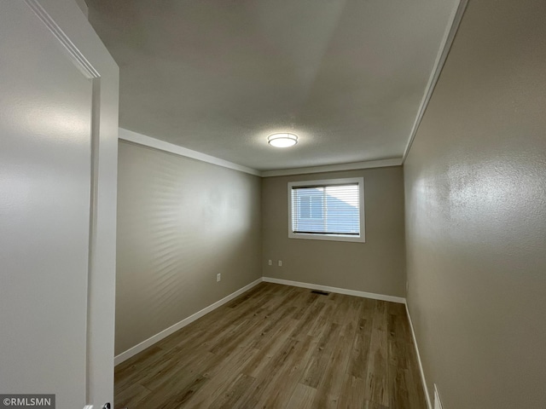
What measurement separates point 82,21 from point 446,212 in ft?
5.63

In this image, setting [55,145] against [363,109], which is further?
[363,109]

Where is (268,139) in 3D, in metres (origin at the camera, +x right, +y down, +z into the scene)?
(-0.05, -0.75, 2.54)

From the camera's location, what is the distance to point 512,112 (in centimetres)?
60

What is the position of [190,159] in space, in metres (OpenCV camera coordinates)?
(-1.15, -0.63, 3.09)

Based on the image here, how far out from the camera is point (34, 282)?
0.48m

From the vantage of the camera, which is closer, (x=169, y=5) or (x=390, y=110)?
(x=169, y=5)

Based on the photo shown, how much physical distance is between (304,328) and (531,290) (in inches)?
105

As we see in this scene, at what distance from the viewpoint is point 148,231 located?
8.25 ft

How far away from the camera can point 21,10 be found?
17.8 inches

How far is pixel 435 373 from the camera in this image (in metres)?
1.46

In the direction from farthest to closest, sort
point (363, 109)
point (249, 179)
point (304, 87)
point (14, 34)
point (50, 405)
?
1. point (249, 179)
2. point (363, 109)
3. point (304, 87)
4. point (50, 405)
5. point (14, 34)

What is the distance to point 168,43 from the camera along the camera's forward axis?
3.69 feet

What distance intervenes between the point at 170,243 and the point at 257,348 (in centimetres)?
159

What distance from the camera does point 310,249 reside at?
14.0ft

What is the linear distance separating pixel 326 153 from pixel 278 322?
2.46 m

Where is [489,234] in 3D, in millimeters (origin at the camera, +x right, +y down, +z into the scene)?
(715, 100, 732)

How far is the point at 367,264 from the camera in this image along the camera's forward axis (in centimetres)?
379

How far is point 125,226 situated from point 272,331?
209cm

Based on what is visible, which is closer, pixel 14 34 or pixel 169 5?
pixel 14 34

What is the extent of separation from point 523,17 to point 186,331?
3486 mm

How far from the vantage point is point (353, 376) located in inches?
78.9

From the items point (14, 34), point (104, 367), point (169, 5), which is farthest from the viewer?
point (169, 5)
